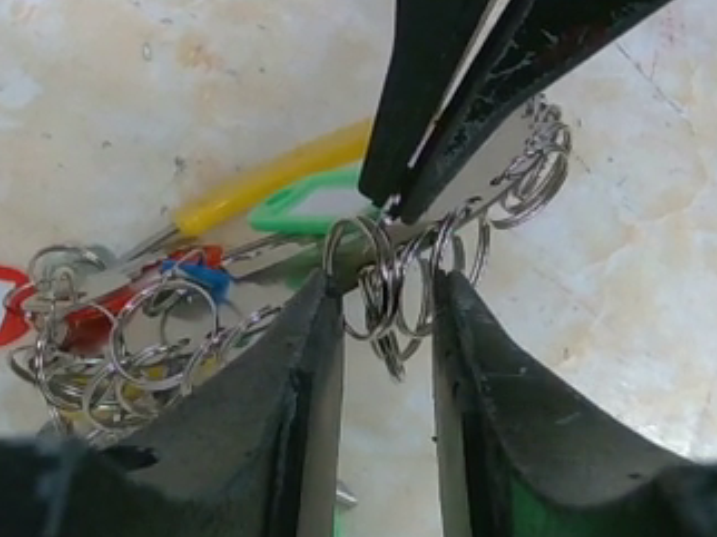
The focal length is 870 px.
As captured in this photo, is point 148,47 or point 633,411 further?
point 148,47

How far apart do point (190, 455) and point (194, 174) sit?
18.6 centimetres

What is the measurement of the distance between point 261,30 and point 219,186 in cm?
5.8

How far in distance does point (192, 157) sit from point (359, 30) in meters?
0.07

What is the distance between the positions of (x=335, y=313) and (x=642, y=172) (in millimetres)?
169

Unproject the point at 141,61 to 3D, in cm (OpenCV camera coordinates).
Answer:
(-6.8, -6.5, 26.9)

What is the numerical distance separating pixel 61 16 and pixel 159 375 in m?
0.14

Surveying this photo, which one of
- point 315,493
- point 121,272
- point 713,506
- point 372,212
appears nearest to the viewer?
point 713,506

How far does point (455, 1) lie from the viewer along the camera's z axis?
0.11 metres

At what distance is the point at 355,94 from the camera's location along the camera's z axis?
269 mm

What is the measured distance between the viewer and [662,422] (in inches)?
9.29

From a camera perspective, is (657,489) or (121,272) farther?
(121,272)

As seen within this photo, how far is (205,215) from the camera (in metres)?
0.24

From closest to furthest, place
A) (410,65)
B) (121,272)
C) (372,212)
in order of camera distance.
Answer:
(410,65) < (372,212) < (121,272)

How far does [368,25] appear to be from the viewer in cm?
27.9

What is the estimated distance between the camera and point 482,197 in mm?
168

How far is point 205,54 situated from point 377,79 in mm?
55

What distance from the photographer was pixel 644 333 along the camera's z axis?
0.805 ft

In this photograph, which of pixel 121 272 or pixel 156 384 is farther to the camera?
pixel 121 272

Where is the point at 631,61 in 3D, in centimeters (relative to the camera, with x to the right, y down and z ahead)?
(9.0, -6.9, 28.1)

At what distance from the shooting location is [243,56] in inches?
10.69

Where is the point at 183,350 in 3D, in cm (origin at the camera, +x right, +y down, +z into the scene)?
(-4.0, 1.8, 20.3)

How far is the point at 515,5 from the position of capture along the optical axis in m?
0.11
